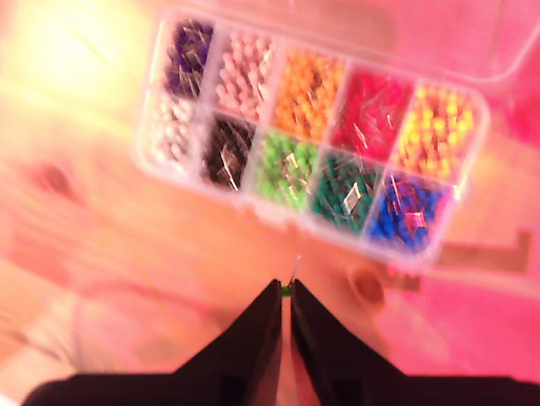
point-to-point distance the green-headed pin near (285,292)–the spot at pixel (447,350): 0.091 m
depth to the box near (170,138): 0.172 m
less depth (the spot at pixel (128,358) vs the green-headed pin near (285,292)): the green-headed pin near (285,292)
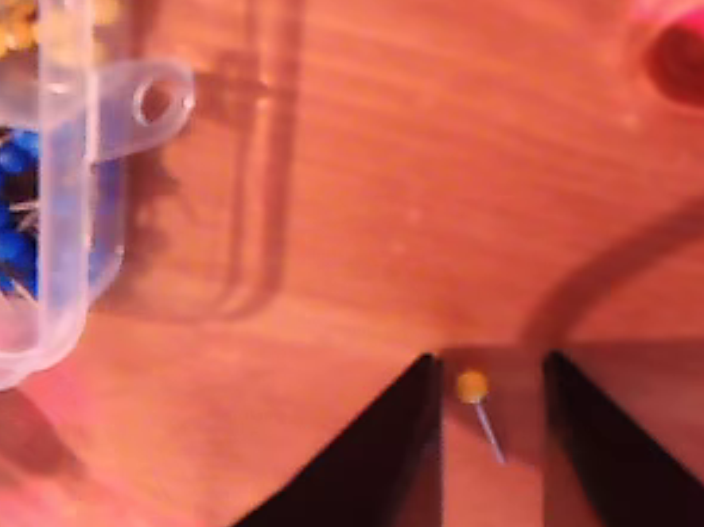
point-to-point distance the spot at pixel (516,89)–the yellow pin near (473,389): 0.038 m
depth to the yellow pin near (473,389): 0.133 m
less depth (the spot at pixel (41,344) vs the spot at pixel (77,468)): the spot at pixel (41,344)
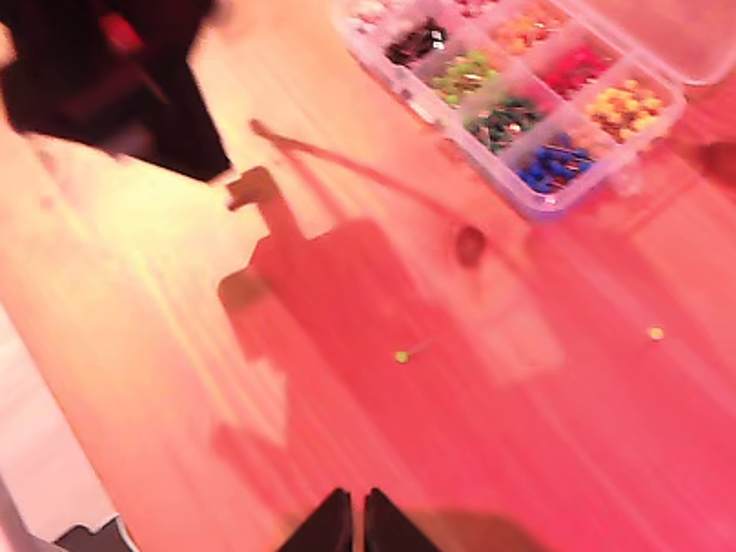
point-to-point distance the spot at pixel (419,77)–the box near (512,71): 0.033 m
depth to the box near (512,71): 0.299 m
